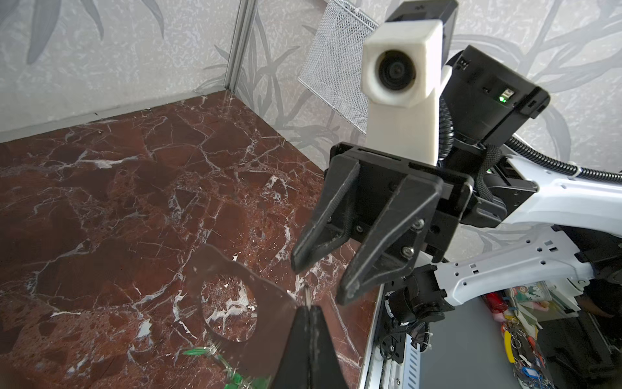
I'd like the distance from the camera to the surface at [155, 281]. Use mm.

342

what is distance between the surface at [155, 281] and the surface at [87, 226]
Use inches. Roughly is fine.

5

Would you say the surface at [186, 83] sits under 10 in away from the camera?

No.

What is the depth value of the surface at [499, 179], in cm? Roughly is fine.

22

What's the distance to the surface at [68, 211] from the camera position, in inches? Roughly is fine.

13

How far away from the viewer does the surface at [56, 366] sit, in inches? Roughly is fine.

10

